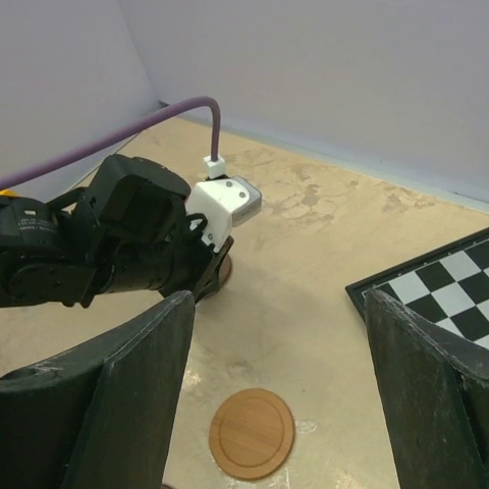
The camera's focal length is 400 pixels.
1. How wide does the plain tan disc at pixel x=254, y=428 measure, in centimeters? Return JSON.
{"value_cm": 8.9}
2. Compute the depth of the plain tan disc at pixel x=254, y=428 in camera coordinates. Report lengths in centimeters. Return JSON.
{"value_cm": 41.8}
